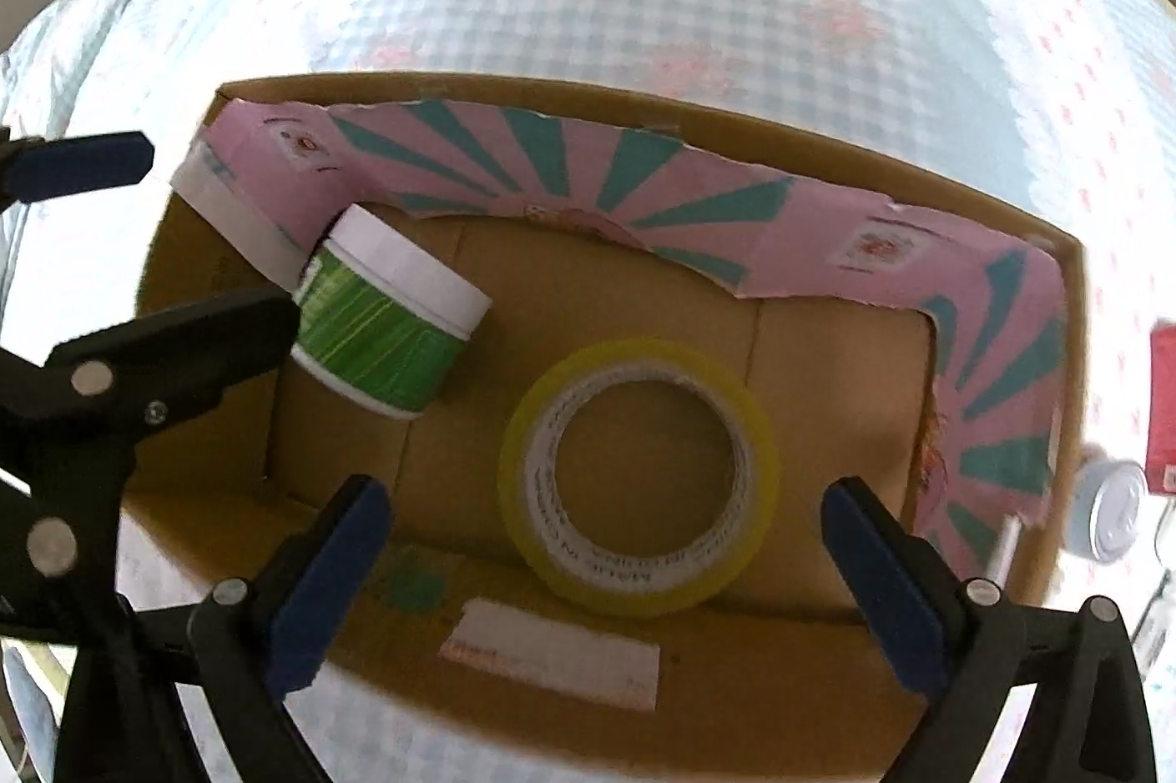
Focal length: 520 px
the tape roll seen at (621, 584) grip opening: 9.2 cm
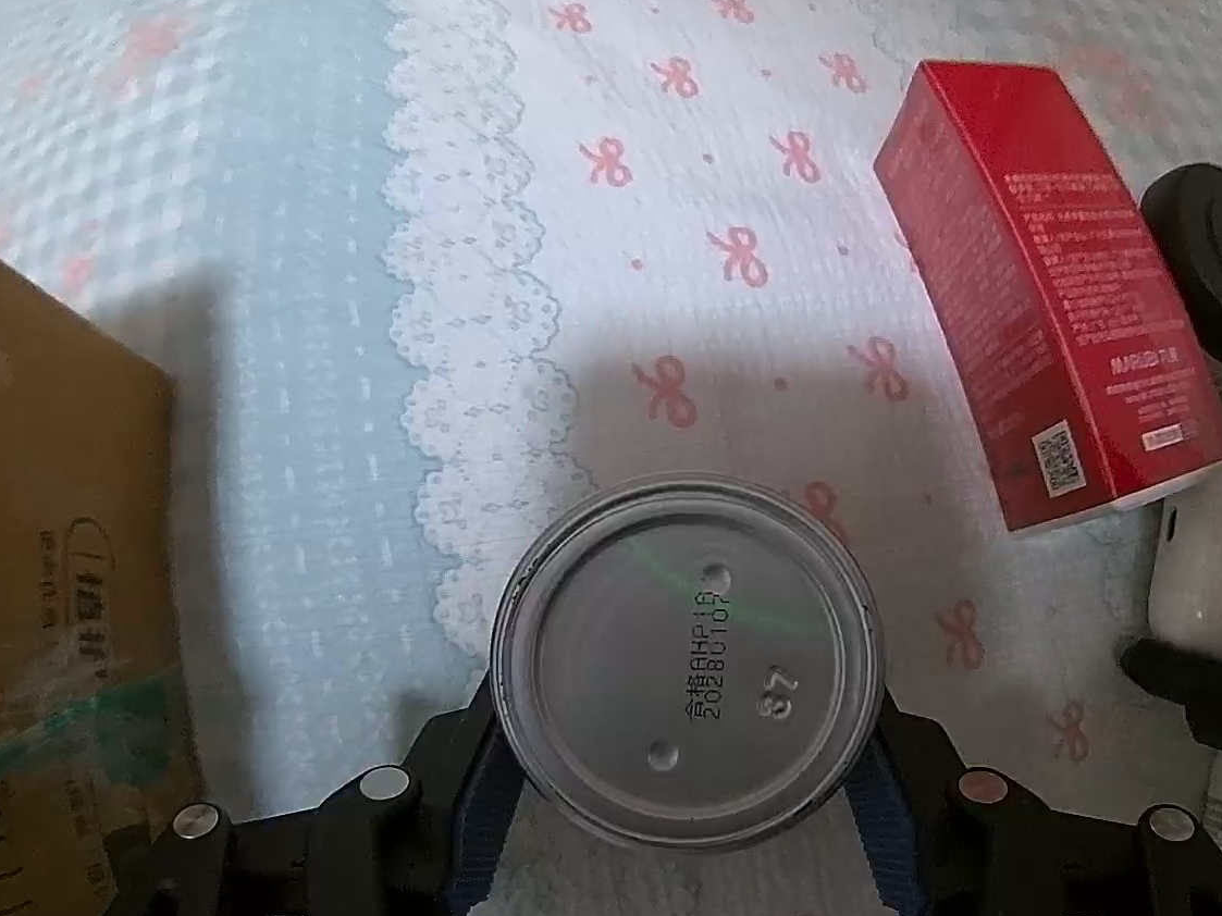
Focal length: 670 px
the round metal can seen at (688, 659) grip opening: 5.2 cm
